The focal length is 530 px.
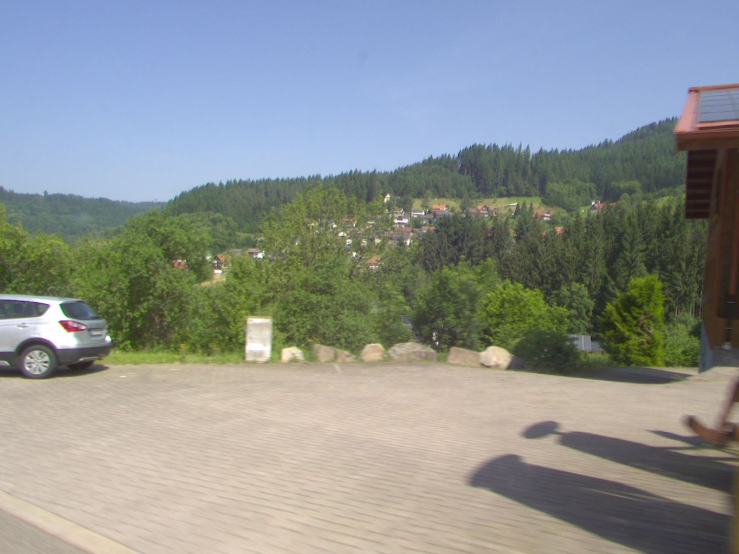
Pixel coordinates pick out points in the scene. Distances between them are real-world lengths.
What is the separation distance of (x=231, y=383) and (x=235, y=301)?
52.4ft

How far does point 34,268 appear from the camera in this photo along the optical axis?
2262 centimetres

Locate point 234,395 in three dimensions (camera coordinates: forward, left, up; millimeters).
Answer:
(9019, 2231, -1912)

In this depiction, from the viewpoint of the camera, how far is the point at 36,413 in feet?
24.8

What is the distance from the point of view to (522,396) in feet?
30.9

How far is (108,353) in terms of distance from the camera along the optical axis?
12.0 m

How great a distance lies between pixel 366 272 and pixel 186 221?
19745mm

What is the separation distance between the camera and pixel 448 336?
31558 mm

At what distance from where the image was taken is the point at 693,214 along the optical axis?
27.6 m

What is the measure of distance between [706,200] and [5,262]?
32.3 meters

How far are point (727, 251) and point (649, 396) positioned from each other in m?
7.13

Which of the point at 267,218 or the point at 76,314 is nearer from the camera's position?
the point at 76,314

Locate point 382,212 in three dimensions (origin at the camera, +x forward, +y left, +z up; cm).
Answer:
(3606, -96, 417)

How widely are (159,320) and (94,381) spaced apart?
12.6 metres

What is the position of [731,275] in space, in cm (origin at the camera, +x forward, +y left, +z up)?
(1414, -1013, 6)

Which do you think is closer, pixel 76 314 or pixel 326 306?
pixel 76 314

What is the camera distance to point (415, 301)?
39.2 metres

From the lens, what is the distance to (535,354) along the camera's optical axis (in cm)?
2232

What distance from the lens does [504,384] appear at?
35.2ft

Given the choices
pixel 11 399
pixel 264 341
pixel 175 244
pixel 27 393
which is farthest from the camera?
pixel 175 244

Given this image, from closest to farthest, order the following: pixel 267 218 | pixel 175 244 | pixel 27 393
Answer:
pixel 27 393 < pixel 175 244 < pixel 267 218

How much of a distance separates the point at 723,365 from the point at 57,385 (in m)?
14.6
